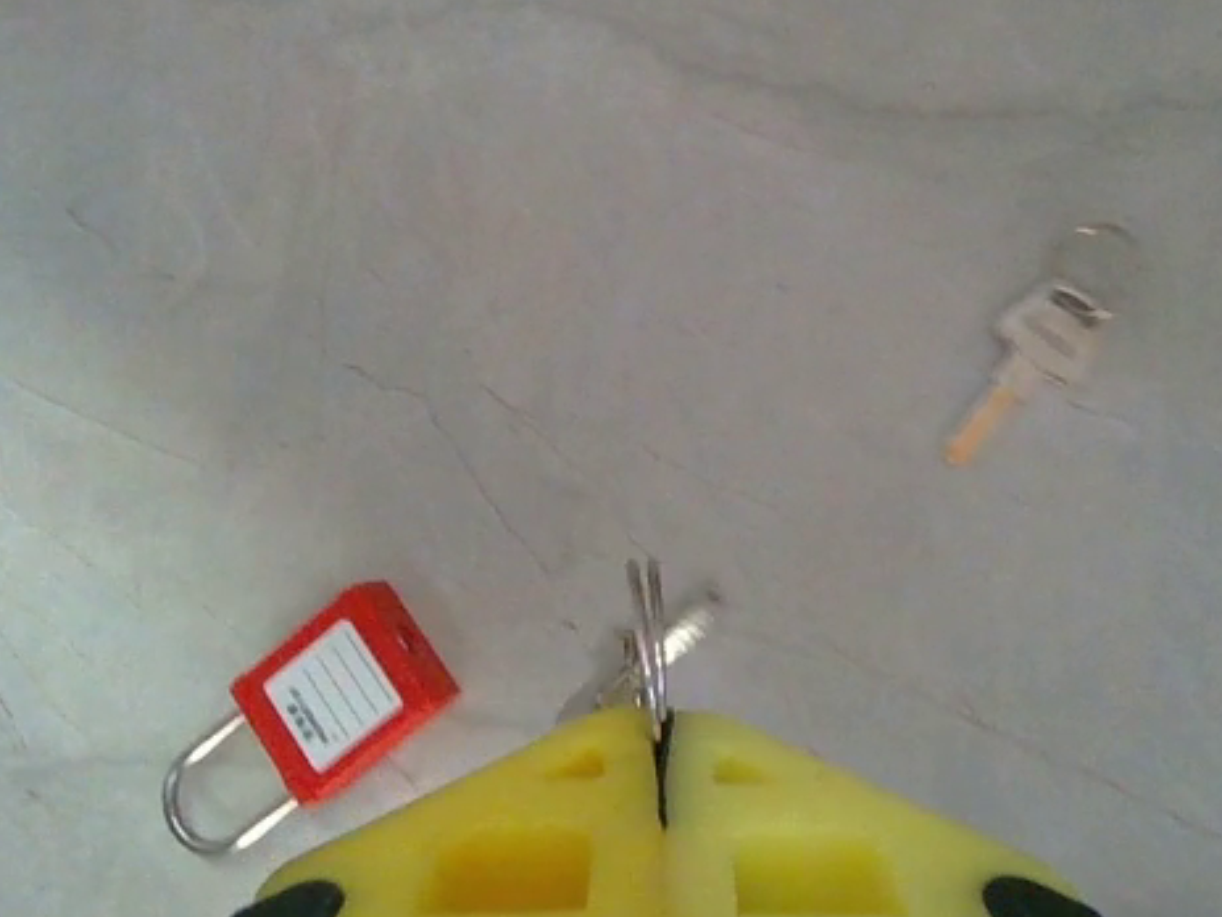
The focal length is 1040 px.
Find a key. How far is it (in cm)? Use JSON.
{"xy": [1044, 335], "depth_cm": 25.6}
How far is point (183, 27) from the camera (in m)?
0.323
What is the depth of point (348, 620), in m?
0.265
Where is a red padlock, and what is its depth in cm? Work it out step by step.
Location: (354, 681)
Edges: (250, 670), (343, 787)
Size in pixels = √((343 − 250)² + (787 − 670)²) = 149 px
Physical size ≈ 3.9 cm
Depth = focal length × physical size ÷ size in pixels = 1040 × 3.9 ÷ 149 = 27.2 cm
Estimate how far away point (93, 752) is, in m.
0.298
